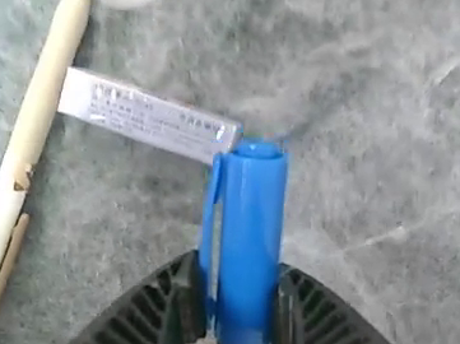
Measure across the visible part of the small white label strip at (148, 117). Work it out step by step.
Real span ≈ 1.7 cm
Edges: (140, 142), (155, 97)
Span in the image = sqrt((155 - 140)^2 + (142 - 97)^2) = 47 px
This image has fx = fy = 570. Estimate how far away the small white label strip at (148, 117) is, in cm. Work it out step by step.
Distance from the camera = focal length * real span / span in the image = 570 * 1.7 / 47 = 20.6 cm
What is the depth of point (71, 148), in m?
0.21
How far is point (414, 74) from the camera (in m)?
0.21
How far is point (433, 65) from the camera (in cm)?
21.5
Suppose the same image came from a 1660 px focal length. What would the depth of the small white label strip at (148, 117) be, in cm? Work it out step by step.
Distance from the camera = focal length * real span / span in the image = 1660 * 1.7 / 47 = 60.0 cm
